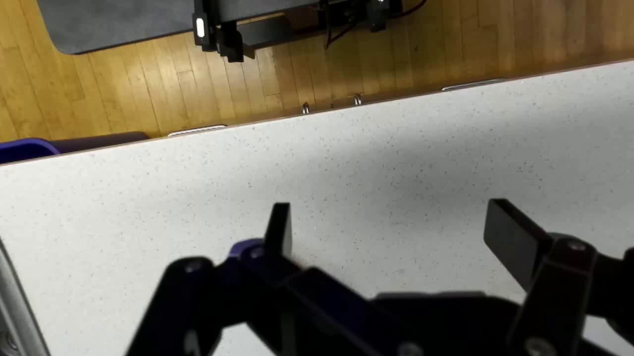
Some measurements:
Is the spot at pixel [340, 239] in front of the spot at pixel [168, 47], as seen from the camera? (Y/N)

Y

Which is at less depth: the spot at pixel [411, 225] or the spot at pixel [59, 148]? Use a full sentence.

Weighing the spot at pixel [411, 225] against the spot at pixel [59, 148] for camera distance, the nearer is the spot at pixel [411, 225].

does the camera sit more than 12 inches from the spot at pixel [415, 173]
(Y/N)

Y

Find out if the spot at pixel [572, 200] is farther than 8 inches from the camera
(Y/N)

Y

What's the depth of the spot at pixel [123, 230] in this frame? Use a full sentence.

From the viewpoint of this photo, the spot at pixel [123, 230] is 19.3 inches away.

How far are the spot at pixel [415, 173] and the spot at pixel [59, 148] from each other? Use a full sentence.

From the spot at pixel [415, 173] to the spot at pixel [59, 148] it is 33.4 inches.

